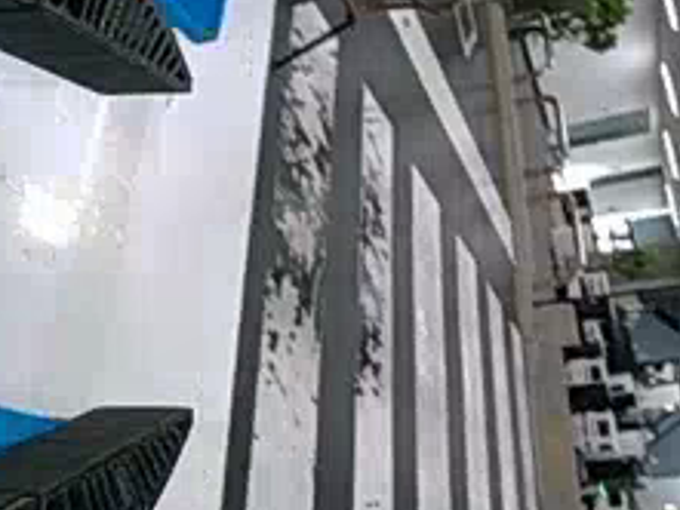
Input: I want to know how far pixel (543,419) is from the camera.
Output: ~23.0 feet.
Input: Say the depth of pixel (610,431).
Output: ~29.9 feet.
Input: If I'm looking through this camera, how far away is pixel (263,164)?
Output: ~7.7 feet.
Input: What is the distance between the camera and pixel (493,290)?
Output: ~19.1 feet.
